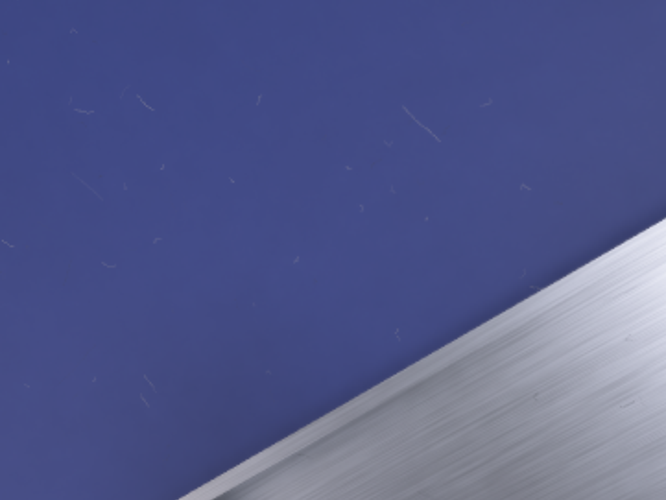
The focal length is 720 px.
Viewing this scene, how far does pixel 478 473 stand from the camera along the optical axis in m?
0.198

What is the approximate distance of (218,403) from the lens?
0.724 ft

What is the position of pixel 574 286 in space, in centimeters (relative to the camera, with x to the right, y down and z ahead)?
(5.7, 0.9, 17.4)

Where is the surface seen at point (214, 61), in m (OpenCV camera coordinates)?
(-0.038, -0.060, 0.229)

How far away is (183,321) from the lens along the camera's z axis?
0.226 metres

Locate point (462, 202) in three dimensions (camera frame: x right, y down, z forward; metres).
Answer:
(0.036, -0.013, 0.207)

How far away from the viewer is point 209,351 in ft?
0.731

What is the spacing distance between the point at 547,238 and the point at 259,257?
0.084m

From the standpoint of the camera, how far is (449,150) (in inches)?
8.24

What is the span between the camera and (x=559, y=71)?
204 mm

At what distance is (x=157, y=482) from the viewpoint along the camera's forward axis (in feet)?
0.734

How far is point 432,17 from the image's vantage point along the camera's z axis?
21.3cm

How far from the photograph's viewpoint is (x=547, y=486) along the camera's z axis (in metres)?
0.193

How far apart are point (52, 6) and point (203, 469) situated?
0.166m
